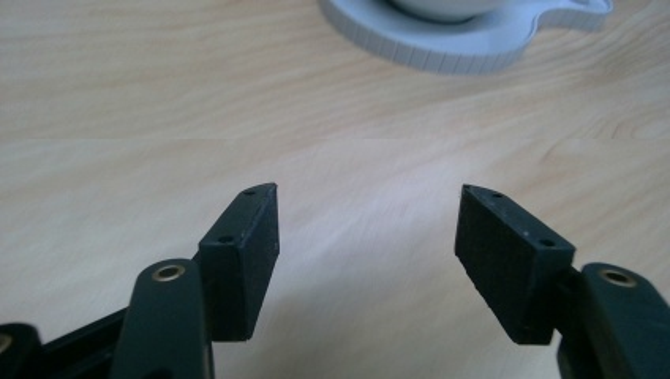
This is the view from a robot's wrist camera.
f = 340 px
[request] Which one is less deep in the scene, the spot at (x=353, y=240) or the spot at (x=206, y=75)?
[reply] The spot at (x=353, y=240)
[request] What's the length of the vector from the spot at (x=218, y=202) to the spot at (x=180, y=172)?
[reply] 1.0 inches
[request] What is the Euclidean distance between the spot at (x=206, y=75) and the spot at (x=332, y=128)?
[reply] 3.2 inches
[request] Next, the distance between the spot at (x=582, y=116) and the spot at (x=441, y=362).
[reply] 7.6 inches
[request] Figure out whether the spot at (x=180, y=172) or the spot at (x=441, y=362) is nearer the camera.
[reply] The spot at (x=441, y=362)
